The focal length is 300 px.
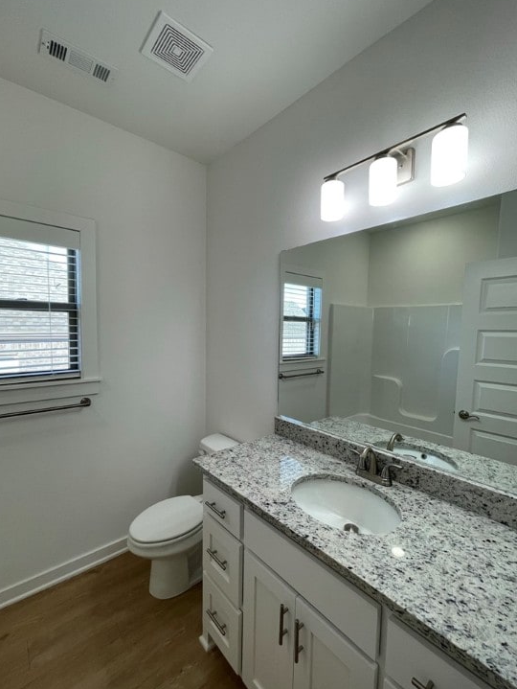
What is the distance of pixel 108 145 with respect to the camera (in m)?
1.81

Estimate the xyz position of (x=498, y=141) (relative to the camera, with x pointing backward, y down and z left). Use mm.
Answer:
(-985, -641, -760)

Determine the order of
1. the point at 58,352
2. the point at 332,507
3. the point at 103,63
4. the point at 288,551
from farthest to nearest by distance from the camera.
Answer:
the point at 58,352
the point at 103,63
the point at 332,507
the point at 288,551

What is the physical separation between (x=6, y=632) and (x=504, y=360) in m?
2.47

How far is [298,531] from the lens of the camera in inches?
34.3

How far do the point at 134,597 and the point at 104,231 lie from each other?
209cm

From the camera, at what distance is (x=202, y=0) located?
3.70 feet

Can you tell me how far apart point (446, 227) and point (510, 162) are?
23cm

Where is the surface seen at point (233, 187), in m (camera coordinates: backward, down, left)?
(-2.01, -1.02, 0.17)

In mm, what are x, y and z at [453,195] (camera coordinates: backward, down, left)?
(-1084, -522, -684)

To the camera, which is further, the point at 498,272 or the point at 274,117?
the point at 274,117

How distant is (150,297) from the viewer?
2.00 m

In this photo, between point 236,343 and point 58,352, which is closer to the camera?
point 58,352

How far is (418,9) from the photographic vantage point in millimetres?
1143

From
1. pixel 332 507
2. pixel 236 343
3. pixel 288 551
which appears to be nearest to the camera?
pixel 288 551

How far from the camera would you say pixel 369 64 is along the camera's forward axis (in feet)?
4.28

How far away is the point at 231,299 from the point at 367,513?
145cm

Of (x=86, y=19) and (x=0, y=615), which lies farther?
(x=0, y=615)

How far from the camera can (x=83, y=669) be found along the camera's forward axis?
1.27m

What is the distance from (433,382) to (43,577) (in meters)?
2.27

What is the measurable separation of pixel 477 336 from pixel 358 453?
638 millimetres

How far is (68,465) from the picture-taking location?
5.66 ft

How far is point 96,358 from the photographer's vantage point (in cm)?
178
